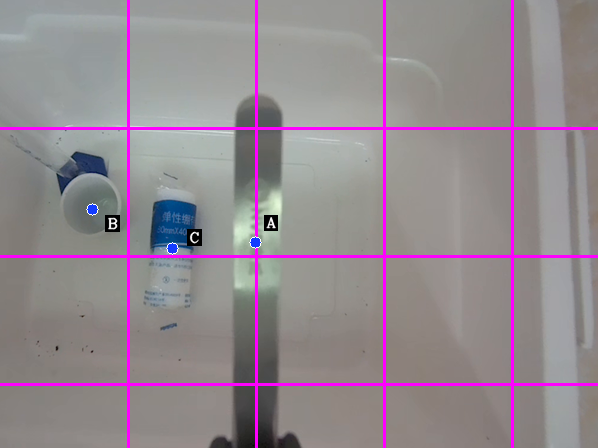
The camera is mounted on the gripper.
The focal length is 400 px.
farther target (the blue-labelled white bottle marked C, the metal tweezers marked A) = blue-labelled white bottle
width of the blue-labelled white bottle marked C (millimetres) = 31
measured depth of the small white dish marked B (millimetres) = 314
